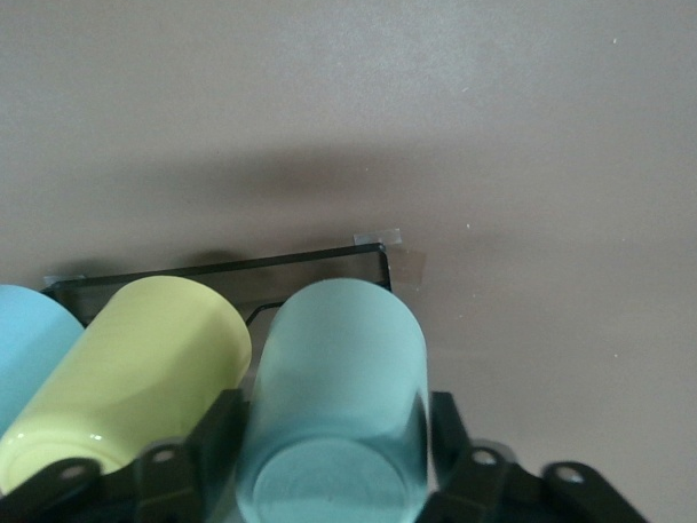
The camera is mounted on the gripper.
**The yellow cup at (151, 363) sits on which side of the fingers, left or right? Answer in a sentence.**
I'm going with left.

**tool tip to the blue cup at (334, 451), distance please
Answer in a sentence.**
That's about 4.9cm.

**To aim straight at the yellow cup at (151, 363), how far up or down in the gripper's own frame should the gripper travel? Tell me briefly.**
Just 1.8cm up.

**How far from the camera would you say the yellow cup at (151, 363) is? Tell me briefly.**
16.3cm or so.

